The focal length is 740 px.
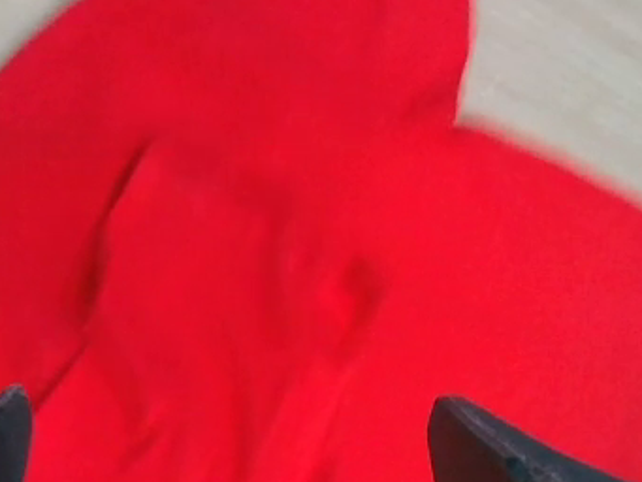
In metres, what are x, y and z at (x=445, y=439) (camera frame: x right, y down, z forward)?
(0.023, 0.037, 0.138)

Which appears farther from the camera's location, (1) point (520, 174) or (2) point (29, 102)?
(1) point (520, 174)

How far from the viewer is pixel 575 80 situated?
0.491m

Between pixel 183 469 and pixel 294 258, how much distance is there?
0.118 m

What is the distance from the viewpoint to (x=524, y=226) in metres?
0.470

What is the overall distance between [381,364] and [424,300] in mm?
46

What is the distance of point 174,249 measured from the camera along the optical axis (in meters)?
0.339

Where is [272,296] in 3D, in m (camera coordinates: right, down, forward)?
(-0.025, 0.028, 0.369)

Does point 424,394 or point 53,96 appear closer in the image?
point 53,96

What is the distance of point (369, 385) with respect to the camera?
40.6cm

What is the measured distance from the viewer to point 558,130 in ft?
1.589

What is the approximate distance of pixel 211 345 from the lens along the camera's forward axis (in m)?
0.349

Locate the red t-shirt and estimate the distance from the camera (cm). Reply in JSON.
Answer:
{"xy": [270, 330], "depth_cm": 36.9}

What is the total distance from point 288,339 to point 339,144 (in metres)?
0.105

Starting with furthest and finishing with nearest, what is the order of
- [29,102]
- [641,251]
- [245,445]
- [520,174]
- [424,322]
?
[641,251] > [520,174] > [424,322] > [245,445] > [29,102]

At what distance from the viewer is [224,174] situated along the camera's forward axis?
1.166ft

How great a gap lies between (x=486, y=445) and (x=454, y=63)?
0.345 meters

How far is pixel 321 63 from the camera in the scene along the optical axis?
1.261 ft
